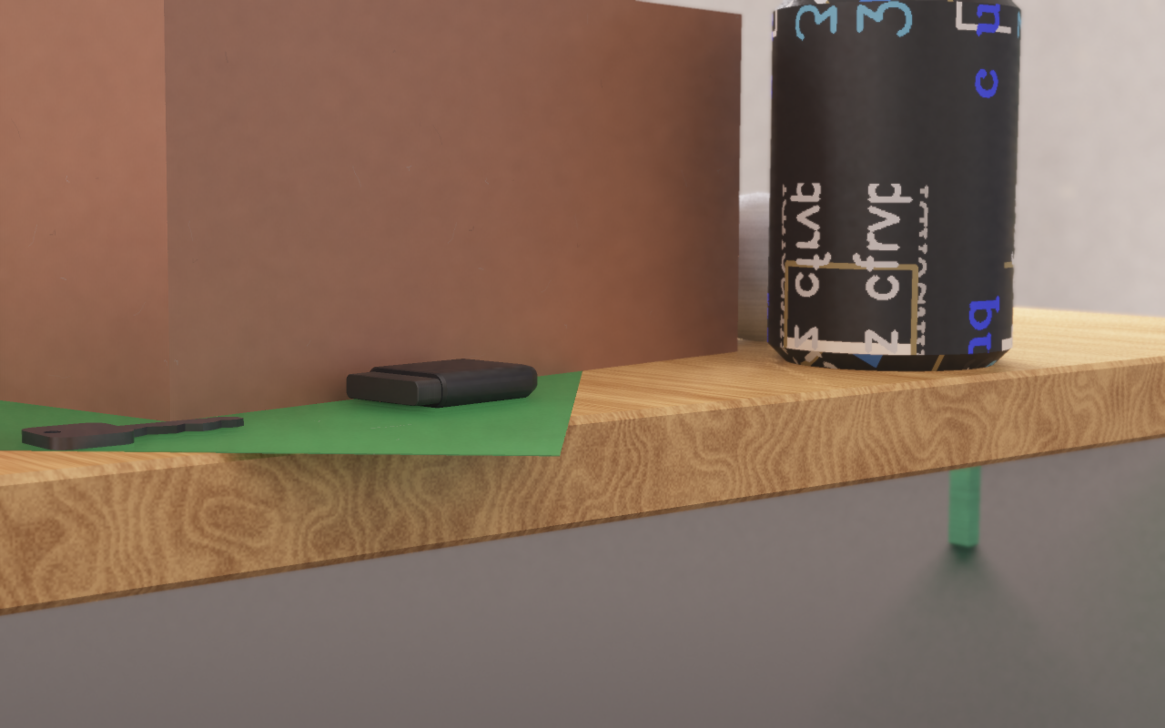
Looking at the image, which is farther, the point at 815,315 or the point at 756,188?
the point at 756,188

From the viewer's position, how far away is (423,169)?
548 millimetres

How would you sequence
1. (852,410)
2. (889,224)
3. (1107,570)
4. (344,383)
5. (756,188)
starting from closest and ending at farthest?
(344,383) → (852,410) → (889,224) → (1107,570) → (756,188)

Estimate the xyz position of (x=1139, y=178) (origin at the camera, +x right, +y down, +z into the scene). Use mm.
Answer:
(1587, -528, 5422)

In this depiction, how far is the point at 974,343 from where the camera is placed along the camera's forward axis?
2.030ft

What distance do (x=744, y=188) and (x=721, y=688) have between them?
2.103 m

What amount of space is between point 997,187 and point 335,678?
2.238 m

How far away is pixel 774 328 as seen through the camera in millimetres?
643

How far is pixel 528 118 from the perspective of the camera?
0.584 metres

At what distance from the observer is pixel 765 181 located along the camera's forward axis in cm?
463.5

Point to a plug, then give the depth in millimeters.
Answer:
(443, 383), 509 millimeters

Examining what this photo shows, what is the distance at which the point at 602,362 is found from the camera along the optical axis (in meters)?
0.622

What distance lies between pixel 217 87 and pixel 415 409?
99mm

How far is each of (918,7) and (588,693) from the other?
7.046ft

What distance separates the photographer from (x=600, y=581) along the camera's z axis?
134.47 inches

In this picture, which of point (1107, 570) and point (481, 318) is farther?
point (1107, 570)

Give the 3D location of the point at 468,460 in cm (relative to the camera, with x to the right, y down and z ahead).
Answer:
(-2.8, 2.4, 47.4)

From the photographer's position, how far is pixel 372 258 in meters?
0.534
